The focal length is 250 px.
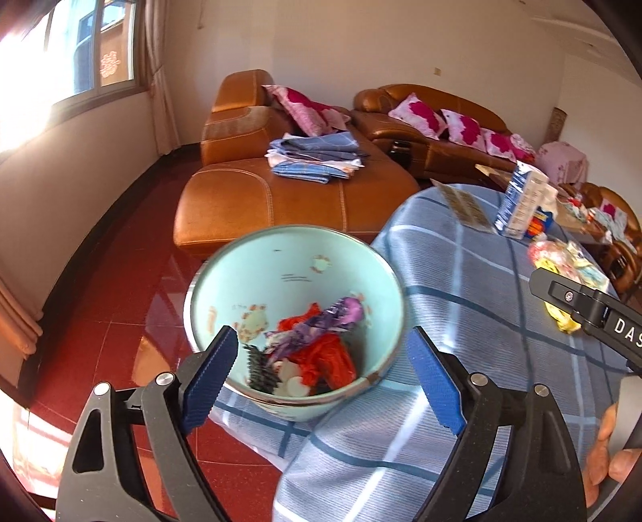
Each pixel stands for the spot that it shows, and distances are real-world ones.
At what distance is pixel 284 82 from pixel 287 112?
1191mm

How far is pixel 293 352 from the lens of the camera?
0.312 meters

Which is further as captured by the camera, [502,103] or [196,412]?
[502,103]

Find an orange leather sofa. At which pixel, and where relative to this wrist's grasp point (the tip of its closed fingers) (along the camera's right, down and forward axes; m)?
(261, 201), offset (-0.207, -0.252, 0.694)

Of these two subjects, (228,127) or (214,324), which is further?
(228,127)

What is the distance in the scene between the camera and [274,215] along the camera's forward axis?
811 millimetres

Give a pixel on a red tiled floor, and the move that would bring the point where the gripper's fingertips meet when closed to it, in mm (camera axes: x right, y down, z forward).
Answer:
(120, 301), offset (-942, 142, 745)

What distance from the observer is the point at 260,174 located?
90.0 cm

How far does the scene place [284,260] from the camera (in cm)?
34.1

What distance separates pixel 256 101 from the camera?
108.5cm

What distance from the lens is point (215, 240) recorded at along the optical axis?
0.781 m

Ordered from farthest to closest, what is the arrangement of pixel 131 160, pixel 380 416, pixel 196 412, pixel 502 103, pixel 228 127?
pixel 502 103, pixel 131 160, pixel 228 127, pixel 380 416, pixel 196 412

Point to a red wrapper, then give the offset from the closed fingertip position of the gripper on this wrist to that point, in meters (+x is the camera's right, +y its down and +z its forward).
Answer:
[325, 357], offset (0.006, 0.089, 0.181)

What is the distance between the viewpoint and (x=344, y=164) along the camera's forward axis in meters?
0.892

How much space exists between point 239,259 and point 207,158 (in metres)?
0.990

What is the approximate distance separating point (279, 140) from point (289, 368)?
885 mm

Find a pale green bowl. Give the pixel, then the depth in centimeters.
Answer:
(281, 277), 35.7 centimeters

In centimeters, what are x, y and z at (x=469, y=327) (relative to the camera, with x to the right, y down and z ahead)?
(13.6, 5.8, 19.4)

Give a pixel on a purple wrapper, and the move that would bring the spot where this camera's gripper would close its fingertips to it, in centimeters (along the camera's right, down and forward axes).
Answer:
[333, 317], offset (1.6, 3.6, 19.1)

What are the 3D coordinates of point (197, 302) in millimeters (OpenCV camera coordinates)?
(-124, 38, 225)

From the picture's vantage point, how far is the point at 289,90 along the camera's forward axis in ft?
3.934

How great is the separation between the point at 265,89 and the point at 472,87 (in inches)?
100.41
